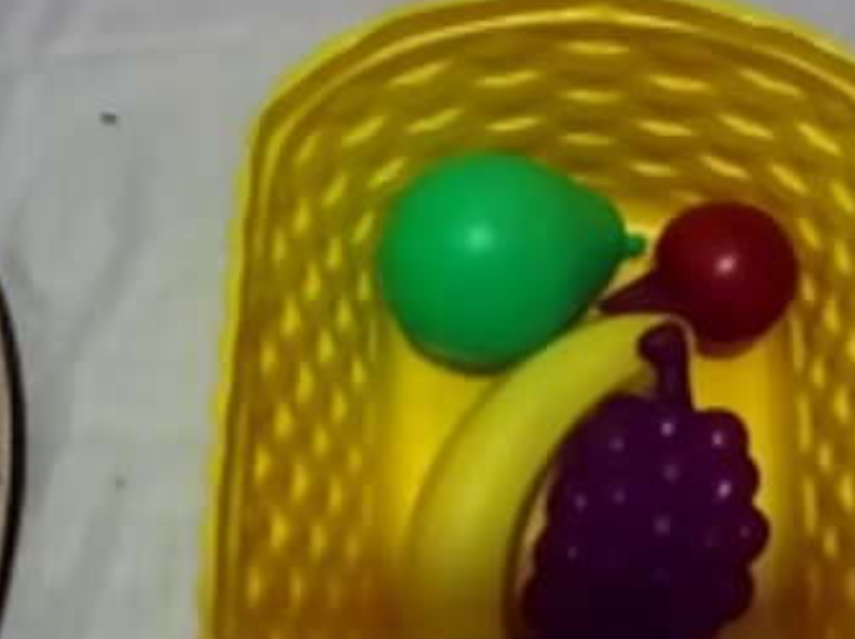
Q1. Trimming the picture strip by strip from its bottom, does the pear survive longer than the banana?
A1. yes

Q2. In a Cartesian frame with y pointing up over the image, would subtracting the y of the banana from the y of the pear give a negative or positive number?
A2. positive

